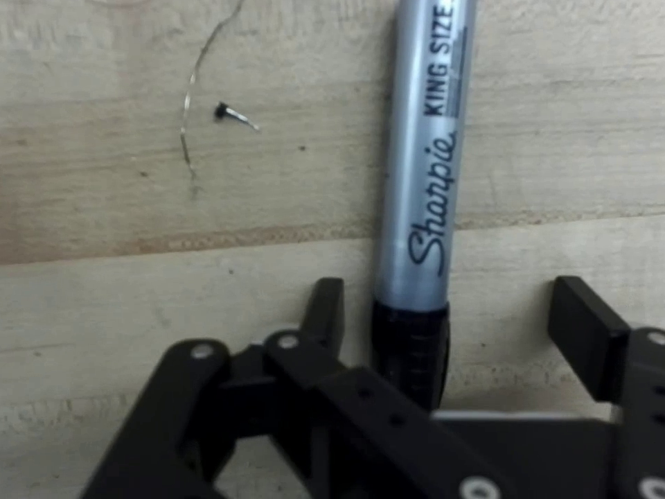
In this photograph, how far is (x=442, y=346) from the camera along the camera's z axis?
149 millimetres

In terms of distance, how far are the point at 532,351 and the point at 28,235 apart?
163 millimetres

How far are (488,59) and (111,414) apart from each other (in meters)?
0.163

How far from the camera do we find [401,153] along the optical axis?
13.5 cm

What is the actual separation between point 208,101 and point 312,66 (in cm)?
3.2

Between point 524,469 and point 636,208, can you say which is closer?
point 524,469

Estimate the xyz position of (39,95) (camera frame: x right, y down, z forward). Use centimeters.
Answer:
(-8.4, -4.4, 14.9)

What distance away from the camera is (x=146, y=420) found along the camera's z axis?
9.4 centimetres

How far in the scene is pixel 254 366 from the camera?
0.387 ft

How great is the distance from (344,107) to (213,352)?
0.081 metres

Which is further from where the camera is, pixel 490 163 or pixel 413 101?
pixel 490 163

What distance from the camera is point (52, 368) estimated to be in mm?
166

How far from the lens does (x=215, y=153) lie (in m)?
0.153

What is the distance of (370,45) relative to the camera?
0.481ft

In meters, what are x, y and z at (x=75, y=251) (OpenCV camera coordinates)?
(-0.078, 0.001, 0.158)

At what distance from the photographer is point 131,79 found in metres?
0.148
